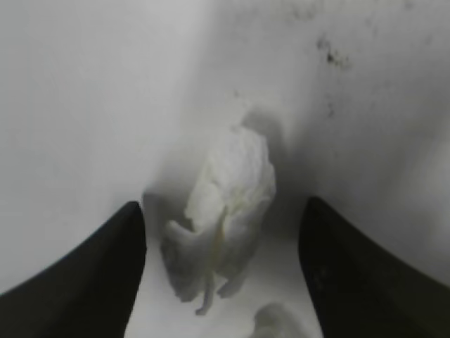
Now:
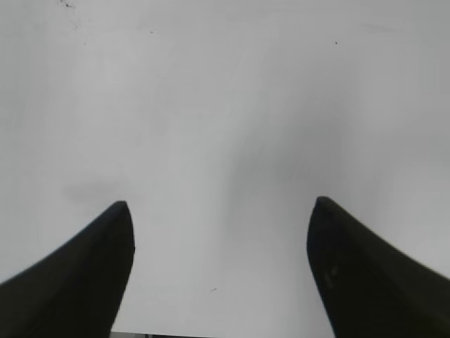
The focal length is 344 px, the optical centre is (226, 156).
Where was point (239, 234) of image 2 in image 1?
out of view
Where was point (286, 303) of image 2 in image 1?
out of view
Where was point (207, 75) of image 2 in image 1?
out of view
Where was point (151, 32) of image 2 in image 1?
out of view
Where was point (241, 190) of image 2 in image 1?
out of view
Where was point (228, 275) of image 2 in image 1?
out of view
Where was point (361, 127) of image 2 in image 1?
out of view
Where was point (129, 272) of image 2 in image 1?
on the gripper
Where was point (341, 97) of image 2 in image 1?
out of view
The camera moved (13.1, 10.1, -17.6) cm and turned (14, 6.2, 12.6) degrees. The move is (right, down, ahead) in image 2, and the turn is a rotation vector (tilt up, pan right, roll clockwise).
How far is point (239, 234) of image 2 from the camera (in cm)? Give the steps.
In image 1: out of view, so can't triangulate
Depth by eye ≈ 32.1 cm
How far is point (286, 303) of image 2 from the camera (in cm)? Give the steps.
In image 1: out of view, so can't triangulate
Depth by eye ≈ 33.5 cm
